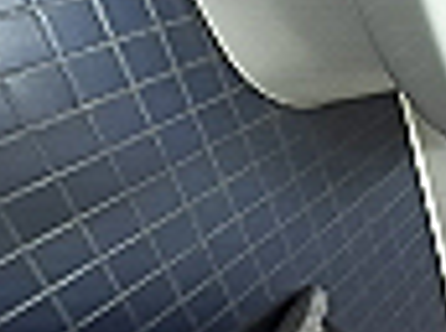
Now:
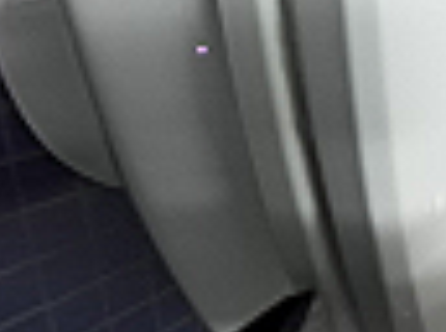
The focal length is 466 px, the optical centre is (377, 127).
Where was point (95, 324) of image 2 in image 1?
[298, 209]
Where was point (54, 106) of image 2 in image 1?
[259, 46]
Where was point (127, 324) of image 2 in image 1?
[317, 209]
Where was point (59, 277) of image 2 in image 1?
[271, 176]
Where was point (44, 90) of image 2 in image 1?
[251, 35]
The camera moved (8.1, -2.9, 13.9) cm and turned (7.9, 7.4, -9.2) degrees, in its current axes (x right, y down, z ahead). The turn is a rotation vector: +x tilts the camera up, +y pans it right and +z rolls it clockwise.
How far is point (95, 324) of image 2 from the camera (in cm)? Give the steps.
In image 1: (298, 209)
Lens distortion: small
Corrected for the turn = (298, 209) rotated by (-7.9, -7.4, 9.2) degrees = (212, 261)
Parallax in x = 212 - 95 = 117 px
Pixels from centre = 212 - 377 = -165 px
Depth = (focal length * move right - pixels from centre * move ahead) / parallax = (466 * 8.1 - (-165) * 13.9) / 117 = (3774.6 - (-2293.5)) / 117 = 6068.1 / 117 = 51.9 cm
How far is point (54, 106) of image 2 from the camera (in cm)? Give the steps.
In image 1: (259, 46)
Lens distortion: small
Corrected for the turn = (259, 46) rotated by (-7.9, -7.4, 9.2) degrees = (205, 86)
Parallax in x = 205 - 54 = 151 px
Pixels from centre = 205 - 377 = -172 px
Depth = (focal length * move right - pixels from centre * move ahead) / parallax = (466 * 8.1 - (-172) * 13.9) / 151 = (3774.6 - (-2390.8)) / 151 = 6165.4 / 151 = 40.8 cm
